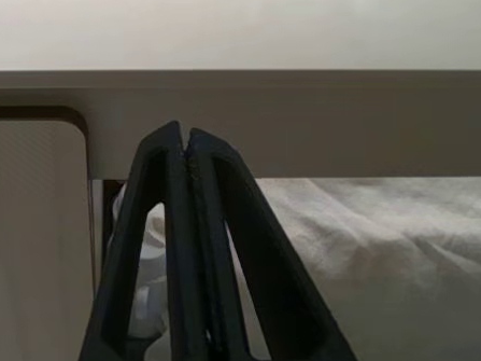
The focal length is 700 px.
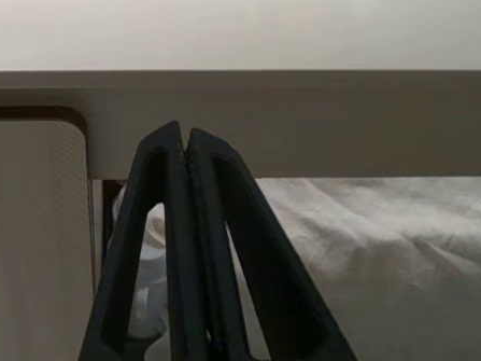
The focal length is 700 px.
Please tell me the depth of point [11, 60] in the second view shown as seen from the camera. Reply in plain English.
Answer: About 0.444 metres from the camera.
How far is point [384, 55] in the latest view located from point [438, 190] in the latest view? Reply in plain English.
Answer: Estimated: 0.402 metres.
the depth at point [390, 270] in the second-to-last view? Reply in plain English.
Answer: Roughly 0.824 metres.
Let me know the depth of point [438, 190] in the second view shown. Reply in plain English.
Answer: It's 0.866 metres away.
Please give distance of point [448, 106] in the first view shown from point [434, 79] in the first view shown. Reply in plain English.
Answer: Just about 0.028 metres.
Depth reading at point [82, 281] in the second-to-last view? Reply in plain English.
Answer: Looks like 0.576 metres.
